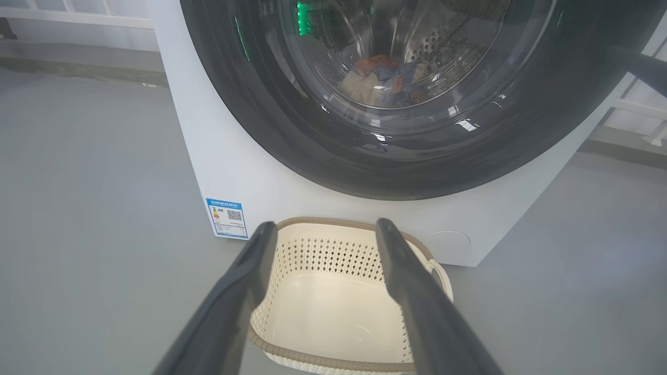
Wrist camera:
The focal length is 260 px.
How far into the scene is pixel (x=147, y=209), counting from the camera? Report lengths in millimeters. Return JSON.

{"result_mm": 583}

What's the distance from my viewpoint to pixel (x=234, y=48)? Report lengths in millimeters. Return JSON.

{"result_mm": 271}

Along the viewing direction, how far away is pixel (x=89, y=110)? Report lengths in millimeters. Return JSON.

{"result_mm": 835}

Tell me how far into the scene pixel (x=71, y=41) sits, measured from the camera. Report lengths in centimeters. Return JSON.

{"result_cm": 103.7}

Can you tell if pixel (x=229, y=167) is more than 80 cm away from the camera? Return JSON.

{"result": false}

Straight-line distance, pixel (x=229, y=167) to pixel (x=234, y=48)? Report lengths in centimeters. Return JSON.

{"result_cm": 19.5}

